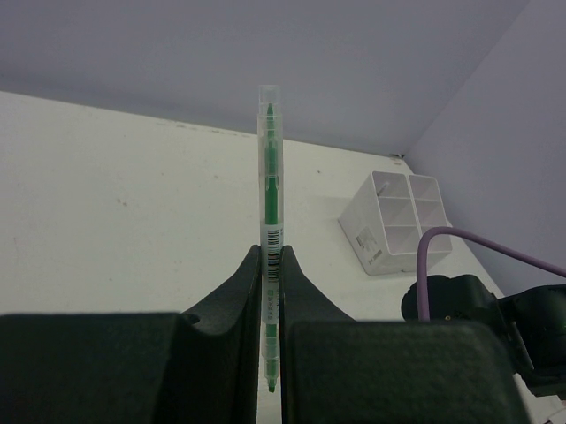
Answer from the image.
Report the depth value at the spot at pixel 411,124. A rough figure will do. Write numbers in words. One hundred one centimetres
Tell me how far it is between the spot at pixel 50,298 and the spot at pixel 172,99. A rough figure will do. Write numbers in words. Forty-seven centimetres
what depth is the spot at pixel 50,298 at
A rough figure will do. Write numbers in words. Thirty-nine centimetres
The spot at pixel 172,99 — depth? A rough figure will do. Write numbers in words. Seventy-one centimetres
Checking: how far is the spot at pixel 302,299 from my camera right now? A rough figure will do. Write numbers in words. Nine centimetres
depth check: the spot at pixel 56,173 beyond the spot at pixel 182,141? No
